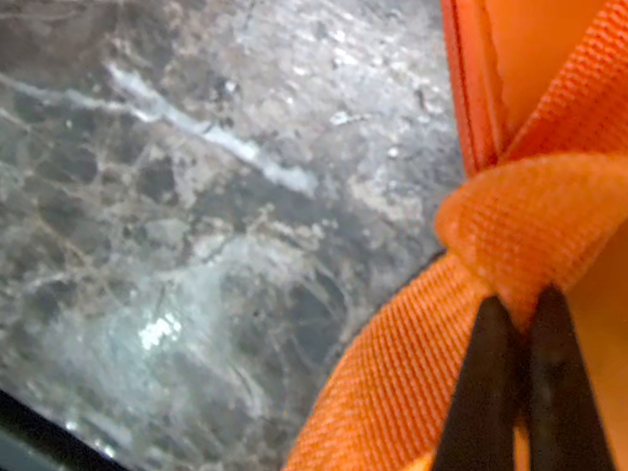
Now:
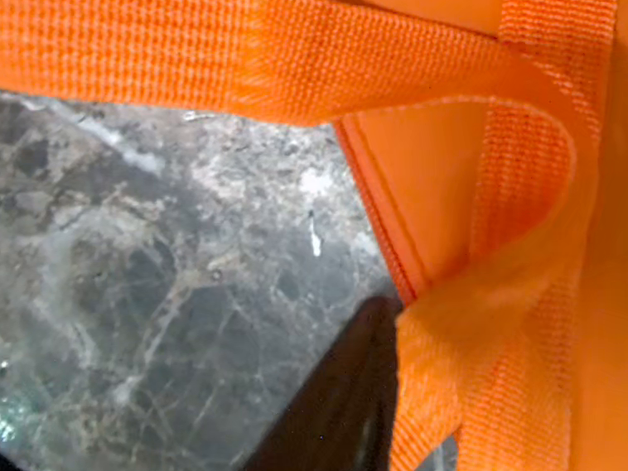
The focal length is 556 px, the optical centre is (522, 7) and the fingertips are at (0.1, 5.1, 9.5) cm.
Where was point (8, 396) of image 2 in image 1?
[177, 444]
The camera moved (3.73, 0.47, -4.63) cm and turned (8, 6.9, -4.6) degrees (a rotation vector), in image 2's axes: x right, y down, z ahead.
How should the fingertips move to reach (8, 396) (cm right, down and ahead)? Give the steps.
In image 1: (177, 444)
Lens distortion: small
With the camera's turn undone = (177, 444) rotated by (-8, -6.9, 4.6) degrees = (-31, 602)
Disparity in y = 602 - 396 = 206 px
Pixels from centre = 602 - 7 = 595 px
Depth = (focal length × move down - pixels from centre × move ahead) / disparity = (556 × 0.47 - 595 × (-4.63)) / 206 = (261.32 - (-2754.85)) / 206 = 3016.17 / 206 = 14.6 cm
Right of the camera ≈ -13.6 cm
Down from the camera ≈ 9.6 cm
From the fingertips = (right, down, depth) - fingertips = (-13.6, 9.6, 14.6) - (0.1, 5.1, 9.5) = (-13.7, 4.5, 5.1) cm
If I closed now, would that point be between the fingertips? no
